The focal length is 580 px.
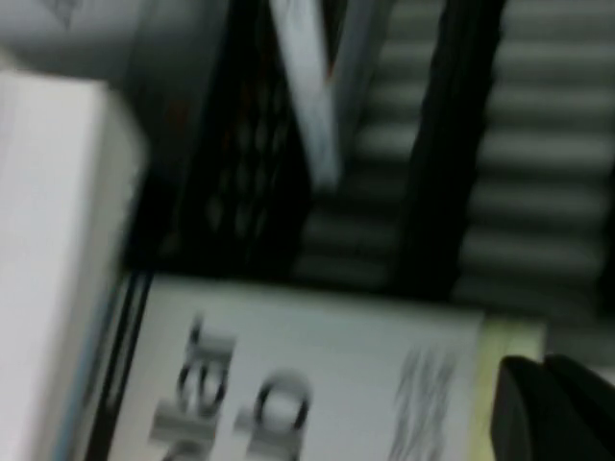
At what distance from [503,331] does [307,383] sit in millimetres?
63

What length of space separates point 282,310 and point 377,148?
0.132 m

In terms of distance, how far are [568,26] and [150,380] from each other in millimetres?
246

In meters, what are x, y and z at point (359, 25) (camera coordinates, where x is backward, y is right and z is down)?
(-0.262, 0.024, -0.097)

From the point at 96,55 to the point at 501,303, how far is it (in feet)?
0.624

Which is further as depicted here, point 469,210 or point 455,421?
point 469,210

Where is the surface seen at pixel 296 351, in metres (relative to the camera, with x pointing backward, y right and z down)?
(-0.170, -0.003, 0.032)

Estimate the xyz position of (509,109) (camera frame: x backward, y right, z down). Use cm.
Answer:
(-27.5, 9.6, -6.3)

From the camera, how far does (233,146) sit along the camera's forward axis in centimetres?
23.6

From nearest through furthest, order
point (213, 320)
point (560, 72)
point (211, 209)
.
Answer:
point (213, 320) → point (211, 209) → point (560, 72)

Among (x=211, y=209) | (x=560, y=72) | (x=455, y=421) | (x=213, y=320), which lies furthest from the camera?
(x=560, y=72)

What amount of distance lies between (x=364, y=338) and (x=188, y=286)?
62 mm

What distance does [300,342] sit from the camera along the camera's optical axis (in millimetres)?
170

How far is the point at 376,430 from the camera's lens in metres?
0.156

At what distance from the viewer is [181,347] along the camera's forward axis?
18.5cm

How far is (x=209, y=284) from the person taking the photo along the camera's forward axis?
0.189m

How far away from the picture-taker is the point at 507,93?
0.278 meters

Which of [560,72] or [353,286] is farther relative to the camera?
[560,72]

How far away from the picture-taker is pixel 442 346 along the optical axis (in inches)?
6.28

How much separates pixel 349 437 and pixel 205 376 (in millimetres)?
49

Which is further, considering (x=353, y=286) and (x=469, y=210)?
(x=469, y=210)

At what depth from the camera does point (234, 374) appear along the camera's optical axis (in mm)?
176

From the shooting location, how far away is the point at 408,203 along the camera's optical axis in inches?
7.42
